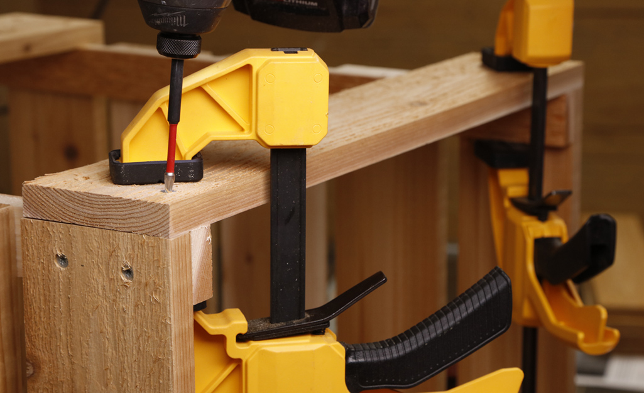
the yellow bar clamp at 239,107 range from camera - 72.1 centimetres
sensor-to-surface at 504,292 distance - 76.4 centimetres
the vertical wooden post at 394,245/the clamp release lever at 311,315 farther from lens - The vertical wooden post
camera-to-rough cut lumber at 339,154 distance - 79.6 centimetres
